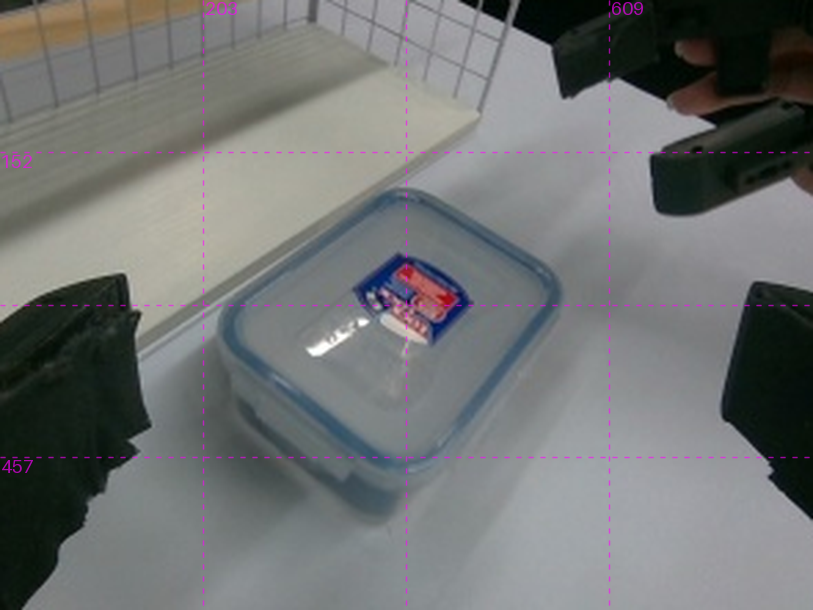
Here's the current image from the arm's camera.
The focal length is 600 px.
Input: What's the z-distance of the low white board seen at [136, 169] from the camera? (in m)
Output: 0.302 meters from the camera.
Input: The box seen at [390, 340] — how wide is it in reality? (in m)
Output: Maybe 0.093 meters.
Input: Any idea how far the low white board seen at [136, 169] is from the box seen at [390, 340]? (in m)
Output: 0.174 meters
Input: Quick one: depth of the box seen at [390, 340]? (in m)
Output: Close to 0.210 meters.
